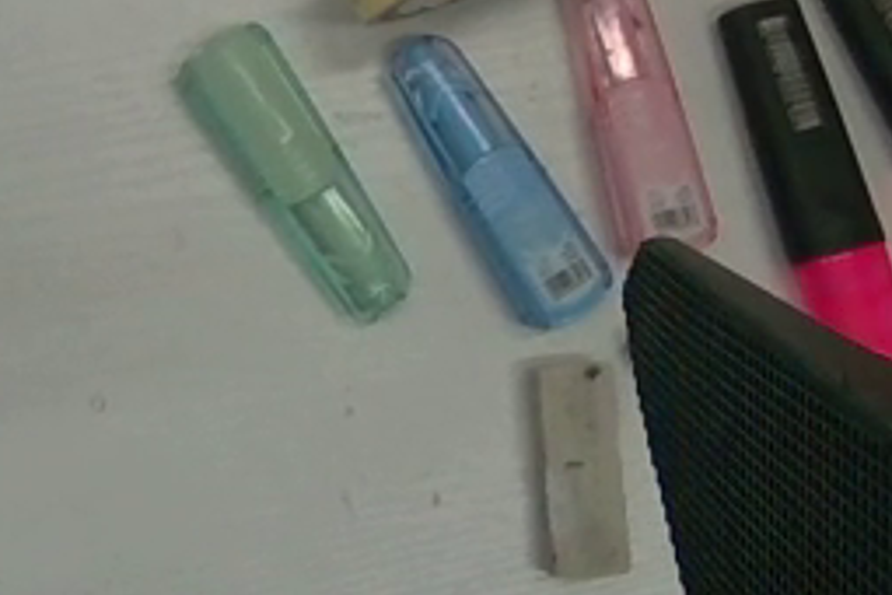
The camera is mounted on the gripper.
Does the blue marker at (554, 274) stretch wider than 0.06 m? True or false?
False.

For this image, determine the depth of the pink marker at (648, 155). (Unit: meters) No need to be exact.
Roughly 0.37 m.

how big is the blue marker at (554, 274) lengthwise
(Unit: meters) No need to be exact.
Roughly 0.08 m.

